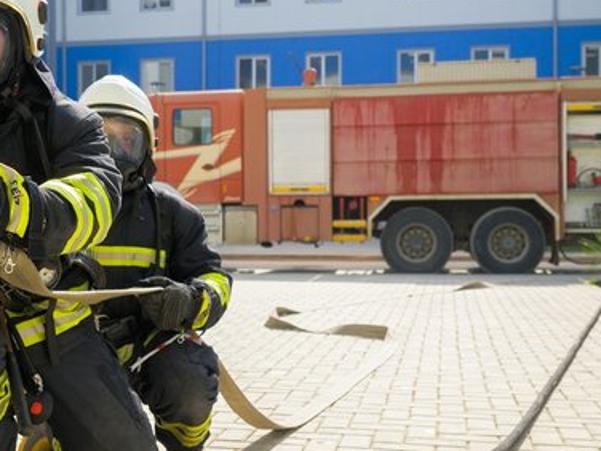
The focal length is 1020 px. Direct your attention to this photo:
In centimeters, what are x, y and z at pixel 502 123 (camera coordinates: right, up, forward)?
(325, 164, 1684)

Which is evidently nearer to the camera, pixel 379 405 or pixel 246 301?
pixel 379 405

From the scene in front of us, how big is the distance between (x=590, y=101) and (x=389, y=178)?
3377mm

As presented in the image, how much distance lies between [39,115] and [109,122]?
2.60 feet

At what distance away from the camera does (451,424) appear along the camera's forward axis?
5.13 meters

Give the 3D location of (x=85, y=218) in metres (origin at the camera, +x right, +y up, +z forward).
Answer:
(-0.56, 0.02, 2.61)

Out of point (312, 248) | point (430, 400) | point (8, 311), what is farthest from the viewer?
point (312, 248)

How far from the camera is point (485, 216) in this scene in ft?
54.9

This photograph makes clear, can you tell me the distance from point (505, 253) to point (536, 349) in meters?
9.11

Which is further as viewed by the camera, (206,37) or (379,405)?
(206,37)

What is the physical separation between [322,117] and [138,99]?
45.1 ft

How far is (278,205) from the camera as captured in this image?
17.4 metres

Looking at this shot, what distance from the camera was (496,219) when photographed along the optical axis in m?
16.7

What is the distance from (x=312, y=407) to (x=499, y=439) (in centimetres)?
96

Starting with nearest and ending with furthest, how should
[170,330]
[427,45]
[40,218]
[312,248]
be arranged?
[40,218] < [170,330] < [312,248] < [427,45]

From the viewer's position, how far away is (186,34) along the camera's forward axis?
32.2 m

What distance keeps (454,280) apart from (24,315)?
41.8 ft

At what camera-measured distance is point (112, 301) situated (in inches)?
141

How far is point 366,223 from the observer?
17.1m

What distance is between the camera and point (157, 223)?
12.1 ft

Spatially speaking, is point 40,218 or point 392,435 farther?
point 392,435

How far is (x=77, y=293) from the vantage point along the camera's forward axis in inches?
115

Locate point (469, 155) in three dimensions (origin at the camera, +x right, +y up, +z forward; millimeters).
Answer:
(2719, 1127, 16842)
